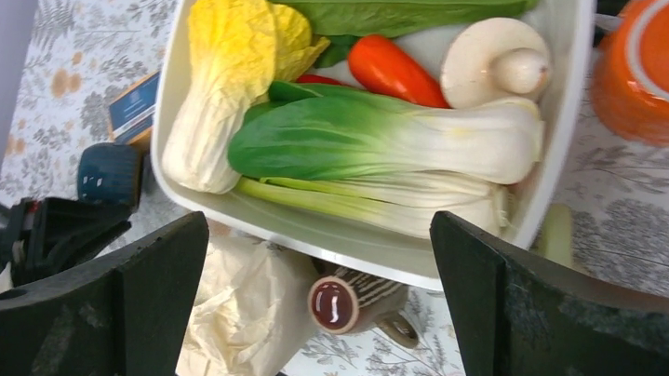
**what sideways direction should the orange mug seen at (649, 95) move in to be centred in the image horizontally?
[A] right [B] left**
B

**To place the orange mug seen at (649, 95) at the brown striped mug seen at (356, 300), would a person move it down or up in the picture?
[A] down [B] up**
A

**Could you check if the orange mug seen at (649, 95) is to the left or right of the brown striped mug seen at (356, 300) in this image?
[A] right [B] left**
A

